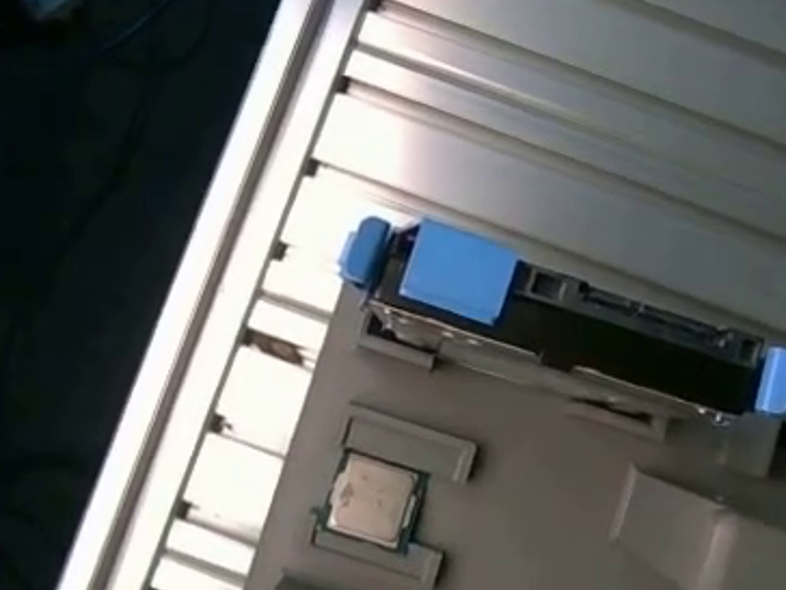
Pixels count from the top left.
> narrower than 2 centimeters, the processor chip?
no
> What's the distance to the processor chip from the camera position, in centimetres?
35.4 centimeters
